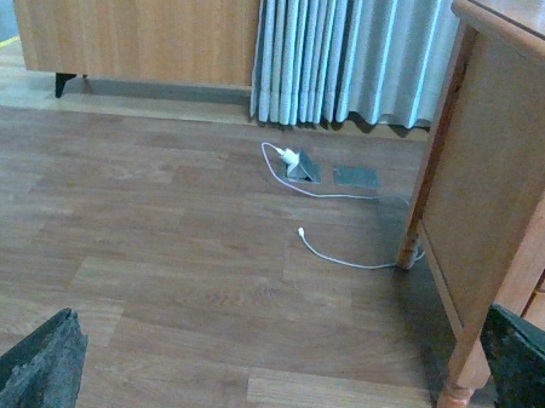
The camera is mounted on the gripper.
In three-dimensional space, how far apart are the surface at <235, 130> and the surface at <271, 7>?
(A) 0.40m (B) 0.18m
A
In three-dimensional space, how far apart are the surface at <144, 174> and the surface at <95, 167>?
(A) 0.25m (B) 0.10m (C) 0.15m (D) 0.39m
C
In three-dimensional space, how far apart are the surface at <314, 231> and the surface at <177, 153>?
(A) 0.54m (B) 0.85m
A
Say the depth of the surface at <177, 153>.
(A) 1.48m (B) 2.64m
A
